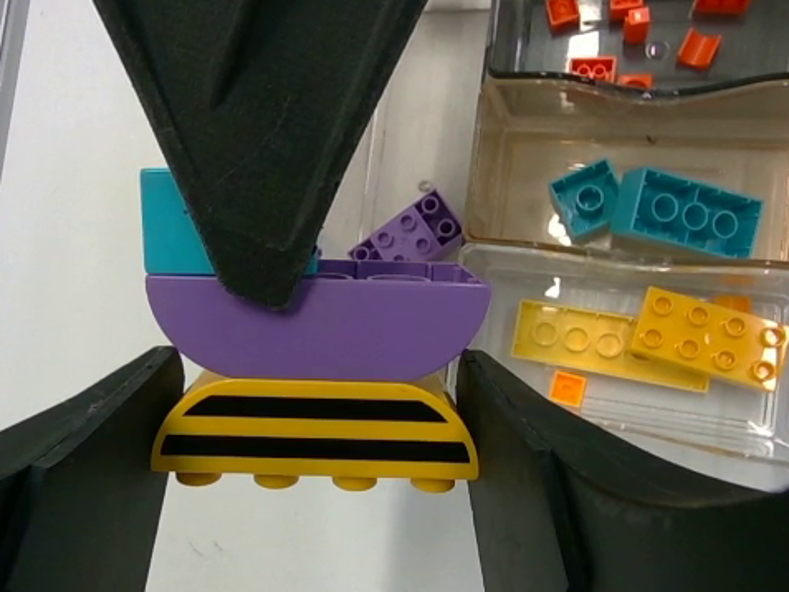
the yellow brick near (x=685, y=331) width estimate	3.2 centimeters.
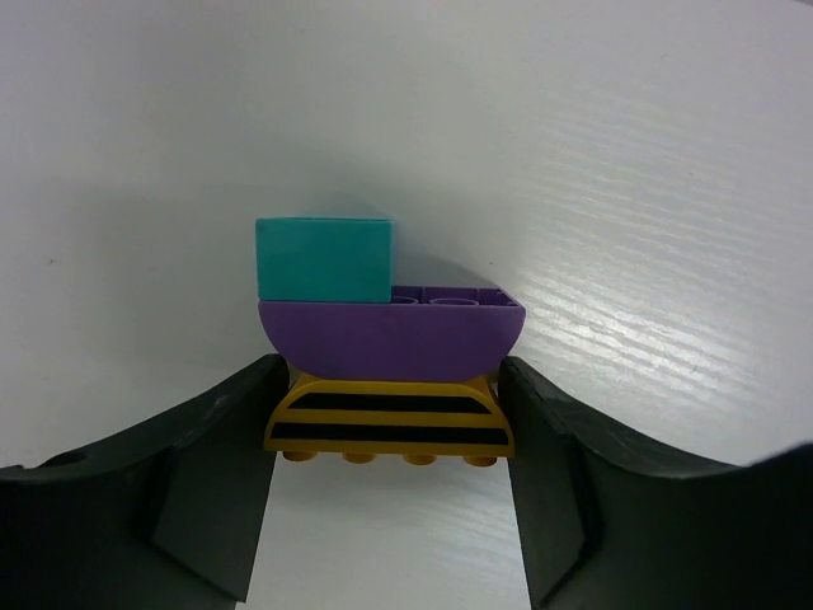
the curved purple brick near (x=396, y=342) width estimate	1.8 centimeters.
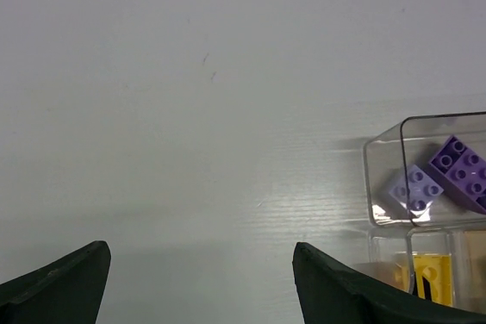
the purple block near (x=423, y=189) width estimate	3.3 centimeters.
